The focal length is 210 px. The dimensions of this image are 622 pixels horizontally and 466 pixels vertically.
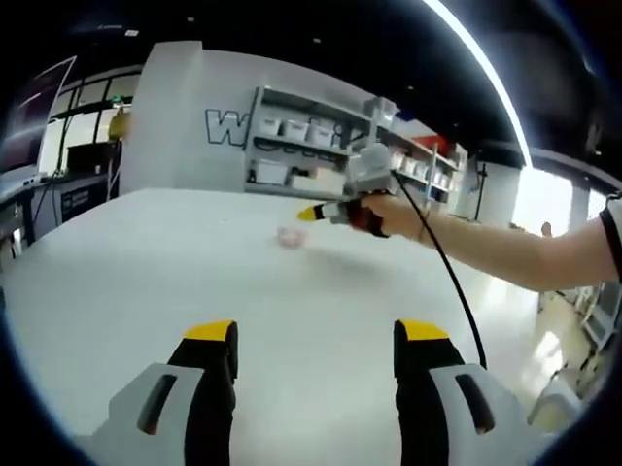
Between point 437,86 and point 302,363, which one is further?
point 437,86

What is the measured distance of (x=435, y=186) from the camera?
10.996 ft

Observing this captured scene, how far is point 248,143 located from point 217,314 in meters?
2.190

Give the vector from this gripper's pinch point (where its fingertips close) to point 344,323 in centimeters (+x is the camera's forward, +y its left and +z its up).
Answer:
(9.9, -3.8, -5.6)

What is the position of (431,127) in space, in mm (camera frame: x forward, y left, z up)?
(3453, -2483, 2252)

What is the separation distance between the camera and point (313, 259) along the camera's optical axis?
0.387 m

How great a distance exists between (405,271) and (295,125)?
7.609ft

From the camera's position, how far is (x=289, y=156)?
9.072ft

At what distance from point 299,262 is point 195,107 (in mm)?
2736

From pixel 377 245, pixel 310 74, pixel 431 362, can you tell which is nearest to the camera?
pixel 431 362

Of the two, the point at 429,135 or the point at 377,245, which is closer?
the point at 377,245

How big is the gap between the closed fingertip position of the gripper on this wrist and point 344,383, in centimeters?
8.4

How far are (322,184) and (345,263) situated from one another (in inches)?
92.70

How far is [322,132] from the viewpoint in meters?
2.384

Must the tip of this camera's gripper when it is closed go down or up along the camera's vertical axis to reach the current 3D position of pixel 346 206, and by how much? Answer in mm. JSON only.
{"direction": "up", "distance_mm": 95}

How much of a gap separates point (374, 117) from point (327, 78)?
1.066 meters

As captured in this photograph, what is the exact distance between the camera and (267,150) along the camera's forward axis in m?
2.600

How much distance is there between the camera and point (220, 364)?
0.063 meters

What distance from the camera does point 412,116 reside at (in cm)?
311.4

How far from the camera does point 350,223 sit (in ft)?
1.202

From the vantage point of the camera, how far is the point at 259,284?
268 millimetres

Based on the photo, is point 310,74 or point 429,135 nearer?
point 310,74

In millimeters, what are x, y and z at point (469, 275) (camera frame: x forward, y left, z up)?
(441, -429, -117)

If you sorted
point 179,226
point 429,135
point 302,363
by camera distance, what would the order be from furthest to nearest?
point 429,135 > point 179,226 > point 302,363

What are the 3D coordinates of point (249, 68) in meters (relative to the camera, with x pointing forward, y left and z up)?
(2.084, 0.918, 2.312)

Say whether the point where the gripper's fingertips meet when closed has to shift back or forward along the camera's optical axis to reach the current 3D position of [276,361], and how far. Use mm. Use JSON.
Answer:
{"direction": "forward", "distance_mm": 29}

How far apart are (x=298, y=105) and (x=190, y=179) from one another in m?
1.650
